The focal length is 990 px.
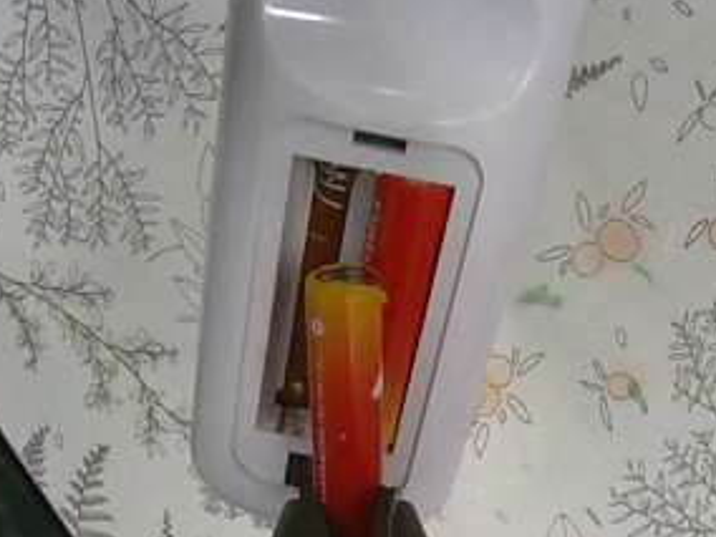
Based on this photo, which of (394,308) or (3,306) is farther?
(3,306)

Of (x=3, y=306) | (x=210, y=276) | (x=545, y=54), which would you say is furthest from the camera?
(x=3, y=306)

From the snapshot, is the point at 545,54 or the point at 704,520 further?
the point at 704,520

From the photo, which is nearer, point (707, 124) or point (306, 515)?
point (306, 515)

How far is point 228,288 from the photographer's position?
14.1 cm

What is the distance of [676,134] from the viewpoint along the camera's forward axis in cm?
27.8

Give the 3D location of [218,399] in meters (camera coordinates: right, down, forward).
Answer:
(-0.021, 0.020, 0.149)

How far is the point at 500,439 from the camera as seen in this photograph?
297 mm

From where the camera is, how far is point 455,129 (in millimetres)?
124

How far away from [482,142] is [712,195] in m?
0.18

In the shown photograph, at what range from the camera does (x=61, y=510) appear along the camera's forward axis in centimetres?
31.6

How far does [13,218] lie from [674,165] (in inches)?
7.62

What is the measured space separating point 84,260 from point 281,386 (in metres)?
0.17

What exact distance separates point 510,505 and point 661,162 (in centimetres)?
11.1

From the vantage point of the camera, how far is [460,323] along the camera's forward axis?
0.14m

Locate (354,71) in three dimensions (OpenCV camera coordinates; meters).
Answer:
(0.000, -0.023, 0.122)

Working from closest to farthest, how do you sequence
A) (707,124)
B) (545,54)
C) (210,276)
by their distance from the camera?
1. (545,54)
2. (210,276)
3. (707,124)

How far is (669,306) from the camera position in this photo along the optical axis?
0.937 ft

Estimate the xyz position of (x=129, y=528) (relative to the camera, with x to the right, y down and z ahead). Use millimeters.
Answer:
(-74, 84, 315)

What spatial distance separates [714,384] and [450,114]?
19.7 cm

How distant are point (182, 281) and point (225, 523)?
79 mm

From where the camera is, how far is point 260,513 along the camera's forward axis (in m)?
0.16

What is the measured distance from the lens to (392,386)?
14.3 cm
